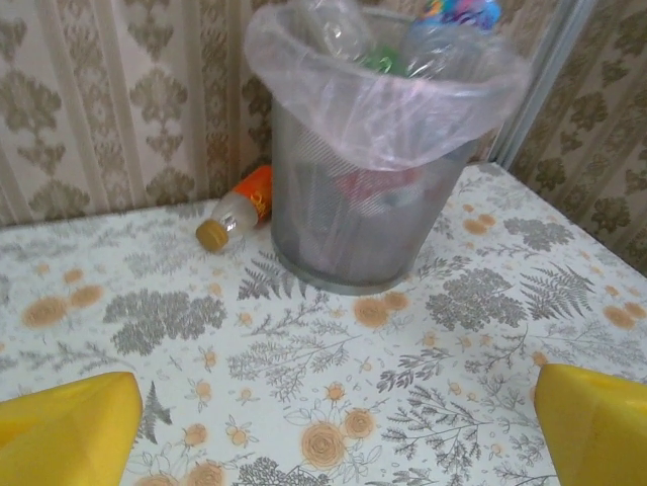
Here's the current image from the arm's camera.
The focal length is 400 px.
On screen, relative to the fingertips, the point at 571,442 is lower.
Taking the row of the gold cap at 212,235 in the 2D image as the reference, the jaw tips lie below it.
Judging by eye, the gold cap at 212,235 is 19.8in from the camera.
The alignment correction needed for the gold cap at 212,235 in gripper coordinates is 5.9in to the left and 5.4in down.
